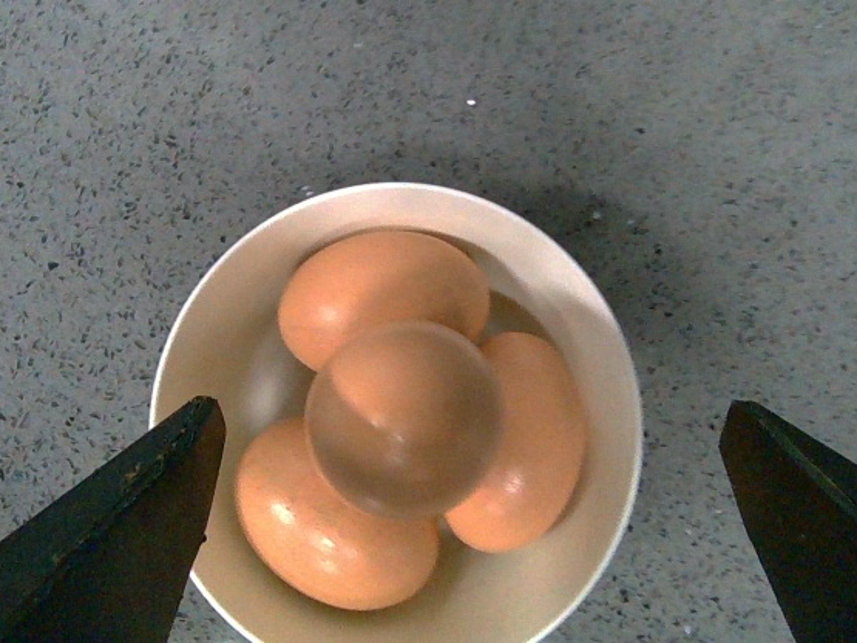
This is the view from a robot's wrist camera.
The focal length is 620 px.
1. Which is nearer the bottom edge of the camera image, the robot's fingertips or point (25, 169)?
The robot's fingertips are nearer the bottom of the camera image than point (25, 169).
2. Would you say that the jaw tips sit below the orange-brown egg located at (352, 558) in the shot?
No.
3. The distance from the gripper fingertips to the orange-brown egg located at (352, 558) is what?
It measures 66 millimeters.
